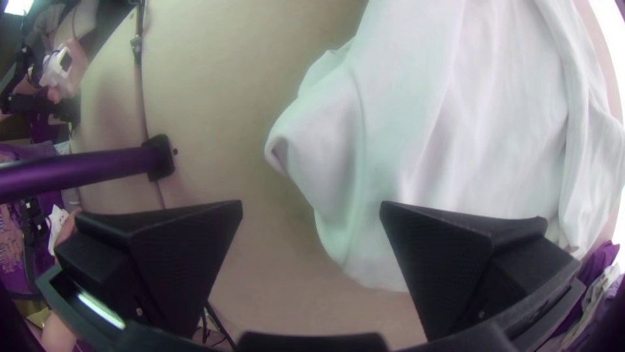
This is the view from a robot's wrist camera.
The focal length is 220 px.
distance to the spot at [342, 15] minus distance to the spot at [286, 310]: -3.2 cm.
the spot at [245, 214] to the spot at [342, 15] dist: 18.9 cm.
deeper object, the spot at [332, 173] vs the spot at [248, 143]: The spot at [248, 143].
